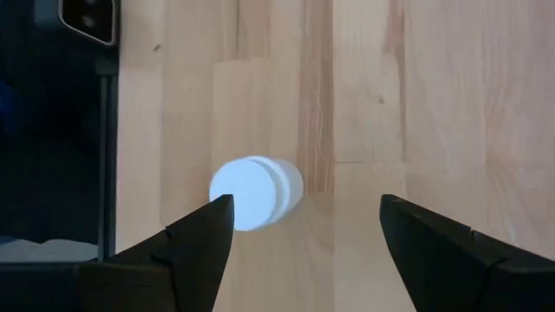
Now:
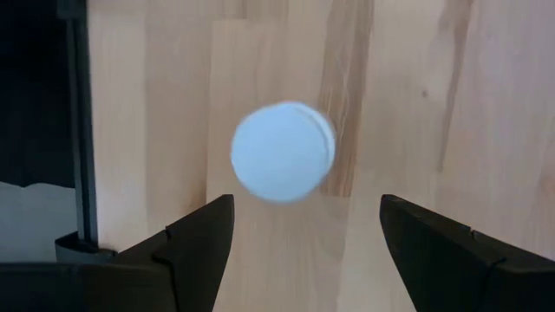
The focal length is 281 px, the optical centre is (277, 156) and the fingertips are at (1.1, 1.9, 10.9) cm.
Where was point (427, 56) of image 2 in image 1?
[378, 73]
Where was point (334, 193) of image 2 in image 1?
[320, 189]
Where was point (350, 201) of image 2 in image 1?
[334, 196]
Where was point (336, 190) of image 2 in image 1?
[321, 186]
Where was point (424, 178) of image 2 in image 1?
[393, 168]
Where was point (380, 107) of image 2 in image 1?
[349, 115]
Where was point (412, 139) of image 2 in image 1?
[378, 136]
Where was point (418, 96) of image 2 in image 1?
[377, 103]
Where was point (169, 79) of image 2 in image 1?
[181, 113]
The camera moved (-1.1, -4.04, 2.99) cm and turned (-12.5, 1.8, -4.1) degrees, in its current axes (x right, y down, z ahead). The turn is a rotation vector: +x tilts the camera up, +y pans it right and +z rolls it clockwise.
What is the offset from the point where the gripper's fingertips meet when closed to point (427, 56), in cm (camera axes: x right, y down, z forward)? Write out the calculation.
Match in image 1: (378, 73)
Lens distortion: small
With the camera's turn undone = (378, 73) rotated by (12.5, -1.8, 4.1) degrees = (385, 10)
Parallax in y = 10 − 56 = -46 px
Pixels from centre = 10 − 156 = -146 px
Depth = (focal length × move down − pixels from centre × move ahead) ÷ parallax = (281 × (-4.04) − (-146) × 2.99) ÷ (-46) = (-1135.24 − (-436.54)) ÷ (-46) = -698.7 ÷ (-46) = 15.2 cm
Right of the camera = (x − centre x) × depth ÷ focal length = (427 − 277) × 15.2 ÷ 281 = 8.1 cm
Down from the camera = (y − centre y) × depth ÷ focal length = (56 − 156) × 15.2 ÷ 281 = -5.4 cm
Offset = (right, down, depth) − fingertips = (8.1, -5.4, 15.2) − (1.1, 1.9, 10.9) = (7.0, -7.3, 4.3) cm
Between the fingers? no
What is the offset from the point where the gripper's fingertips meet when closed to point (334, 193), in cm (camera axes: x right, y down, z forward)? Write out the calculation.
Match in image 1: (320, 189)
Lens distortion: small
With the camera's turn undone = (320, 189) rotated by (12.5, -1.8, 4.1) degrees = (311, 130)
Parallax in y = 130 − 193 = -63 px
Pixels from centre = 130 − 156 = -26 px
Depth = (focal length × move down − pixels from centre × move ahead) ÷ parallax = (281 × (-4.04) − (-26) × 2.99) ÷ (-63) = (-1135.24 − (-77.74)) ÷ (-63) = -1057.5 ÷ (-63) = 16.8 cm
Right of the camera = (x − centre x) × depth ÷ focal length = (334 − 277) × 16.8 ÷ 281 = 3.4 cm
Down from the camera = (y − centre y) × depth ÷ focal length = (193 − 156) × 16.8 ÷ 281 = 2.2 cm
Offset = (right, down, depth) − fingertips = (3.4, 2.2, 16.8) − (1.1, 1.9, 10.9) = (2.3, 0.3, 5.9) cm
Between the fingers? no
